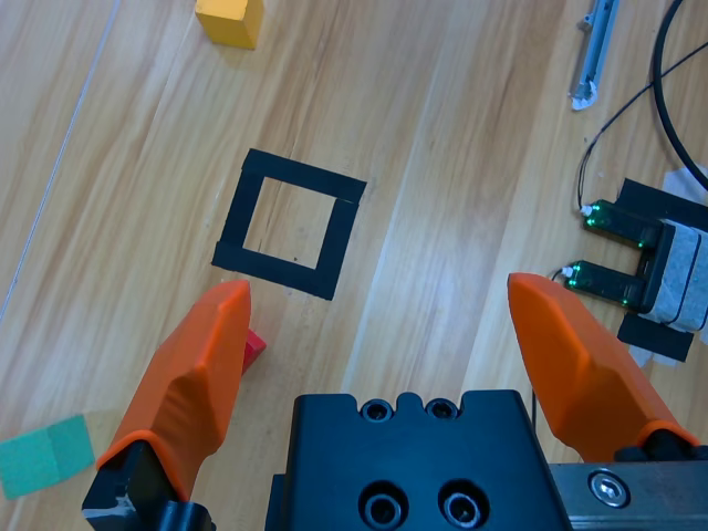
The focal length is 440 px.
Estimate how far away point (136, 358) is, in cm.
35.0
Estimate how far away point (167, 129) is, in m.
0.367
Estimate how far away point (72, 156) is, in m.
0.366
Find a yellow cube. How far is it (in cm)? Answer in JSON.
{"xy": [230, 21], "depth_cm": 33.7}
